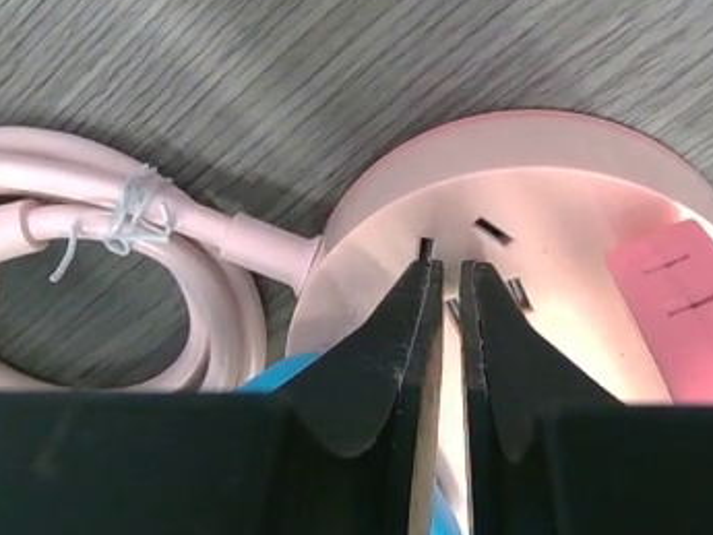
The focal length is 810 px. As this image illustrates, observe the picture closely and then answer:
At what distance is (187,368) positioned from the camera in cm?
20.8

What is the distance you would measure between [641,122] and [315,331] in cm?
7.8

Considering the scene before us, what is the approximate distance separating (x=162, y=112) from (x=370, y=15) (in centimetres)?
5.1

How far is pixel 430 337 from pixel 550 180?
3.6cm

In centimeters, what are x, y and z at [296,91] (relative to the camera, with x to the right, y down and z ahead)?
(-1.2, -3.7, 16.9)

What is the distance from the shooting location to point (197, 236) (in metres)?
0.18

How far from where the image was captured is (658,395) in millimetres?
157

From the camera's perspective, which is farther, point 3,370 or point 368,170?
point 3,370

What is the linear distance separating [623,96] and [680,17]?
0.063ft

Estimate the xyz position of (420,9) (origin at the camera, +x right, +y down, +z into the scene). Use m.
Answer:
(0.012, -0.050, 0.154)

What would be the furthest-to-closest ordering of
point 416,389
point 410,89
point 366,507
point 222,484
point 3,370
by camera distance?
point 3,370
point 410,89
point 416,389
point 366,507
point 222,484

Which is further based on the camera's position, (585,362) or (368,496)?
(585,362)

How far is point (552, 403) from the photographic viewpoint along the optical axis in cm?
8.3

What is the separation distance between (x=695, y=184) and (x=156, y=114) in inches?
4.44

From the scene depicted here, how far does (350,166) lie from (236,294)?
0.149 ft

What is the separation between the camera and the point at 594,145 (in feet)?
0.47

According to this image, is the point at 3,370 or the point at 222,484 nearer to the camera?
the point at 222,484

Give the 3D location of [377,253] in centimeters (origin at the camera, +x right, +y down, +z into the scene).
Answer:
(0.4, -0.3, 15.2)

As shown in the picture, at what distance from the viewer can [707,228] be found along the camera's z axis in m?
0.14

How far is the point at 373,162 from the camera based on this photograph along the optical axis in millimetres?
174

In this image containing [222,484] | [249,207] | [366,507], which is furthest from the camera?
[249,207]

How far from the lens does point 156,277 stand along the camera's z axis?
0.664ft

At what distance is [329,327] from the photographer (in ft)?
0.53
